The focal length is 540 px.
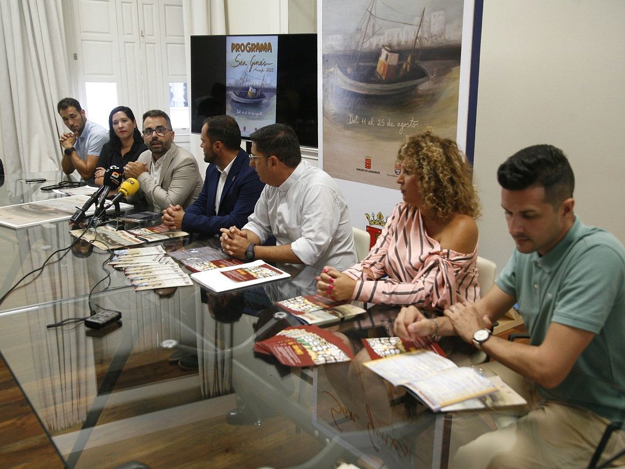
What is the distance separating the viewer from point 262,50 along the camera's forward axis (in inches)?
178

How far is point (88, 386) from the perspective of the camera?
4.45 ft

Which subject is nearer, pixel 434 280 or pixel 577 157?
pixel 434 280

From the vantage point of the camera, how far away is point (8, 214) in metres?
3.07

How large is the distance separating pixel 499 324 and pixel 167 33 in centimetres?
567

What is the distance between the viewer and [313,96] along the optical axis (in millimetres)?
4211

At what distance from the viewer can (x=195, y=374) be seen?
4.55ft

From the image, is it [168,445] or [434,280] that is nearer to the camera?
[168,445]

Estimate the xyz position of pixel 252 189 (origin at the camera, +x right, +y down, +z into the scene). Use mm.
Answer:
(-329, -250, 2983)

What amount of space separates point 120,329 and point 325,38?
2.66 meters

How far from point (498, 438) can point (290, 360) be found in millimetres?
515

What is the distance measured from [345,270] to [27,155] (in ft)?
16.8

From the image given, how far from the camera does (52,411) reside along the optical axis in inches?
49.3

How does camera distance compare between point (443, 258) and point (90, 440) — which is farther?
point (443, 258)

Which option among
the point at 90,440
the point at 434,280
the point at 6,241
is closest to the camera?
the point at 90,440

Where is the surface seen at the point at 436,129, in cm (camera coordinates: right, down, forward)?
(68, -58, 300)

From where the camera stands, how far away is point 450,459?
1.10 meters

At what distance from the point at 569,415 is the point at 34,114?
6.28 meters

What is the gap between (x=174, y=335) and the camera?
1.58 meters

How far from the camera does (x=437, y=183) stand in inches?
72.2

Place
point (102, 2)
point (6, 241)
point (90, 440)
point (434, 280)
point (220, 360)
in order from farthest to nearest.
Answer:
point (102, 2)
point (6, 241)
point (434, 280)
point (220, 360)
point (90, 440)

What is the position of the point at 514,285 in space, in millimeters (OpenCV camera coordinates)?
(581, 147, 1558)

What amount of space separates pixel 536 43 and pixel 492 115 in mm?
465
